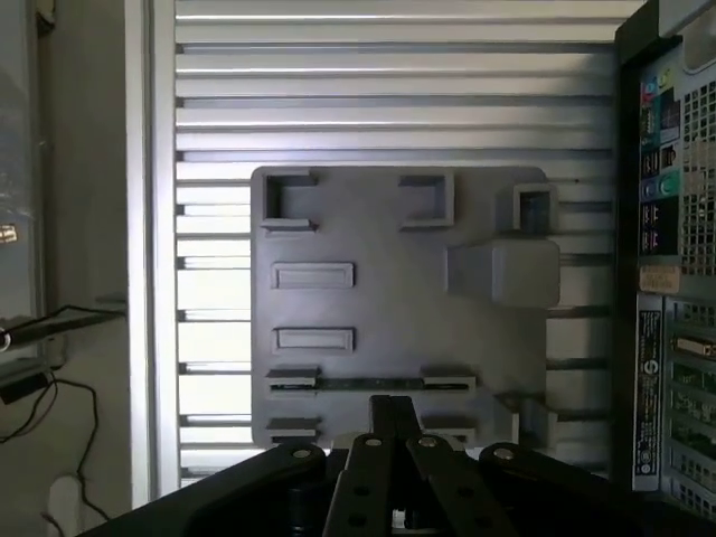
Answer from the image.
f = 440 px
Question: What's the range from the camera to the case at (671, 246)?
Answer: 0.28 m

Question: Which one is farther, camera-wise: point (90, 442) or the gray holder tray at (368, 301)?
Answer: point (90, 442)

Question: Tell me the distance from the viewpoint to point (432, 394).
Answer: 0.30 m

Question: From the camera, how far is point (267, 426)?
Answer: 0.31 m

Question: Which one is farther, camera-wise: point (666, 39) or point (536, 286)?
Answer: point (666, 39)

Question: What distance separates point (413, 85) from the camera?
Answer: 0.33 m

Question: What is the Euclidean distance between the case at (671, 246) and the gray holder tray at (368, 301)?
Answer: 0.20 m

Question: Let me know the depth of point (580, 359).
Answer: 0.33 m

